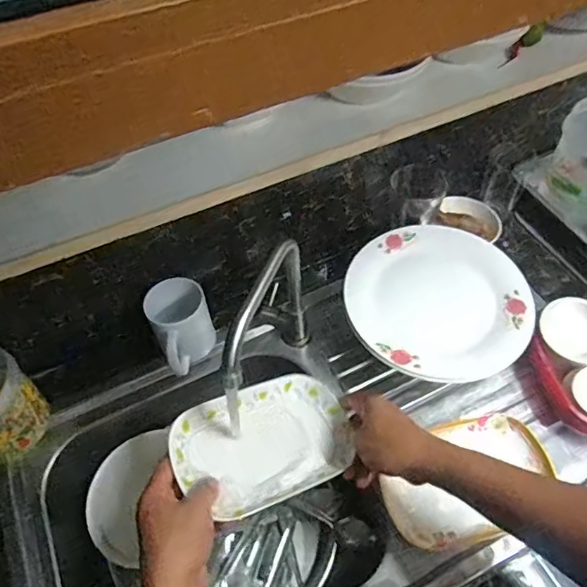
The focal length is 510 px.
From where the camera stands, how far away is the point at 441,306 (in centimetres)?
69.2

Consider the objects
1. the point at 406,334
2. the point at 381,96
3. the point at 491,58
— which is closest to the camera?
the point at 381,96

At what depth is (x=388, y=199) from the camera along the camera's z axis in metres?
0.780

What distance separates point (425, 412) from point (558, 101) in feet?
1.737

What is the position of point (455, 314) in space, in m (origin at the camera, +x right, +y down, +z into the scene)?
(0.215, 0.028, 0.681)

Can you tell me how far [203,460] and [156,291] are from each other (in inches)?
9.42

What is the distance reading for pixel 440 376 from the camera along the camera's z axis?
62.0 cm

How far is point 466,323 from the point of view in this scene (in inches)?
26.39

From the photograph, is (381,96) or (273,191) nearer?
(381,96)

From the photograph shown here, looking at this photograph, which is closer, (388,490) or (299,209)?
(388,490)

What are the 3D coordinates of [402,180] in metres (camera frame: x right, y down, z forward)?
(0.165, -0.170, 0.770)

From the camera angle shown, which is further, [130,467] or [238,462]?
[130,467]

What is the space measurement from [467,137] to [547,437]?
1.524ft

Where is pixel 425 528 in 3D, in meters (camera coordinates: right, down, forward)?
(0.157, 0.280, 0.609)

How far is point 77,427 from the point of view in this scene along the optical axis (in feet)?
2.329

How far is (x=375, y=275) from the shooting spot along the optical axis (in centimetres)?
71.2

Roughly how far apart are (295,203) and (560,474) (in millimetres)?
494

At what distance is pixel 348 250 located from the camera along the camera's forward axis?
2.663ft

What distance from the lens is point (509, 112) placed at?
0.810m

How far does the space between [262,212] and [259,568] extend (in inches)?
18.48

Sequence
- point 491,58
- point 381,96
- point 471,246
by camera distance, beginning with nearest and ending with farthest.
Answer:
point 381,96 < point 491,58 < point 471,246

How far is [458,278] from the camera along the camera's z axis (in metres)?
0.713

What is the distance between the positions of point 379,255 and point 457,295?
121 millimetres
